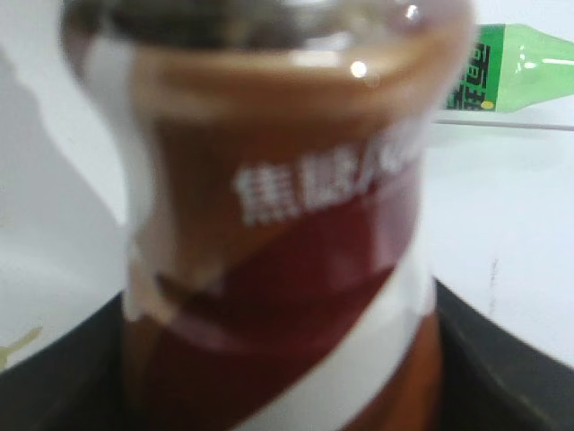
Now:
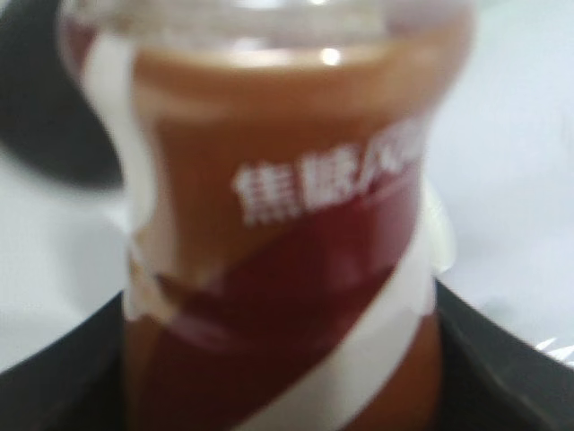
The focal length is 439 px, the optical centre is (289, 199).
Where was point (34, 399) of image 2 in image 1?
on the gripper
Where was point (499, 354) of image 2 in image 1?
on the gripper
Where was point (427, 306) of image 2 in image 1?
on the gripper
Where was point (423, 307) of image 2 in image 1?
on the gripper
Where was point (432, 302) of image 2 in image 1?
on the gripper
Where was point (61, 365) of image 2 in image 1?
on the gripper
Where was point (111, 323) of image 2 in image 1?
on the gripper
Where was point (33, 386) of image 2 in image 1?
on the gripper
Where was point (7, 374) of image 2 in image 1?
on the gripper
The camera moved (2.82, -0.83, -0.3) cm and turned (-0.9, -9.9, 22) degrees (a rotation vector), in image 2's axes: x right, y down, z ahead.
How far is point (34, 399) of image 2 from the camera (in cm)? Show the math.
Same point in image 1: it moves with the camera, so can't triangulate
Depth by eye ≈ 6.3 cm
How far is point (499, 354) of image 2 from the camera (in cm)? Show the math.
Same point in image 1: it moves with the camera, so can't triangulate
Depth by eye ≈ 7.4 cm
